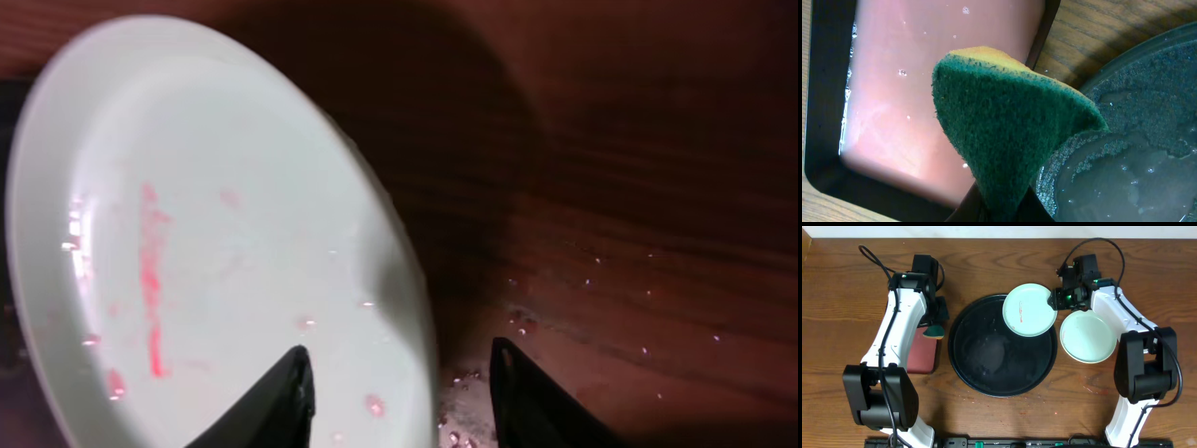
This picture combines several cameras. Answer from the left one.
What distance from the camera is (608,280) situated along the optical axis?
5.33 inches

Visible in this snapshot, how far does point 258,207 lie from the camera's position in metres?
0.151

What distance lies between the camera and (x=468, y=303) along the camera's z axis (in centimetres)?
14.8

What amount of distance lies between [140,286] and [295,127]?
9.8 cm

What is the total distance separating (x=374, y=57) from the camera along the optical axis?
153mm

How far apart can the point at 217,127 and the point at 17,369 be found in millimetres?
175

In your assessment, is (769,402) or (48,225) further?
(48,225)

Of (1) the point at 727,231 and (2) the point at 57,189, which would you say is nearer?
(1) the point at 727,231

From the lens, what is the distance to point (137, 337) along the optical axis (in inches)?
7.08

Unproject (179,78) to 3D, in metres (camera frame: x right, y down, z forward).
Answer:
(-0.077, -0.051, 0.150)

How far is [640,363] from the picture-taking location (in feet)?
0.440

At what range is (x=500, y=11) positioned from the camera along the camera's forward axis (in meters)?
0.140

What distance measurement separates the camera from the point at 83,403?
0.599 feet

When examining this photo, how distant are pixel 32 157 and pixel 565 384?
21.4 cm

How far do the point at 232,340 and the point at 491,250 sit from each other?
0.335 ft

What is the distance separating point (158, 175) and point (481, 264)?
0.124 m

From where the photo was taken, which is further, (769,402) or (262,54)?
(262,54)

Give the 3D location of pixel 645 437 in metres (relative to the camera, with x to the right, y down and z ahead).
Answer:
(0.075, 0.065, 0.134)

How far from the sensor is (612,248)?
0.441 feet

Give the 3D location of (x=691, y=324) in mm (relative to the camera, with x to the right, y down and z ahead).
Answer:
(86, 29, 129)

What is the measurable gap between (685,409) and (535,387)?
91mm
